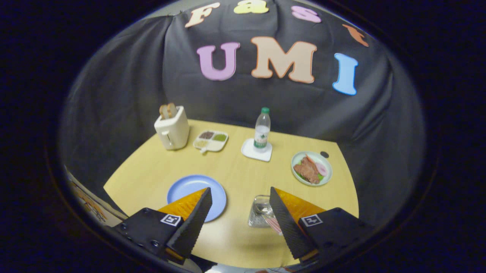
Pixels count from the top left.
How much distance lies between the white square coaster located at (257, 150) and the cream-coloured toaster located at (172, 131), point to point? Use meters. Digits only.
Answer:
0.393
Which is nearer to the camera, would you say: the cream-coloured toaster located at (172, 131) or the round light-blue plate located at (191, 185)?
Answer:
round light-blue plate
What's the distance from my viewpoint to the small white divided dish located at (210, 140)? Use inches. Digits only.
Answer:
23.5
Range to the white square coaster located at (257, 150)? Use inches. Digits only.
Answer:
21.7
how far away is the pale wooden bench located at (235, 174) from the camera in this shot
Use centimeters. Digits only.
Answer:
45.9
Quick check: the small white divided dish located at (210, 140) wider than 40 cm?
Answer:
No
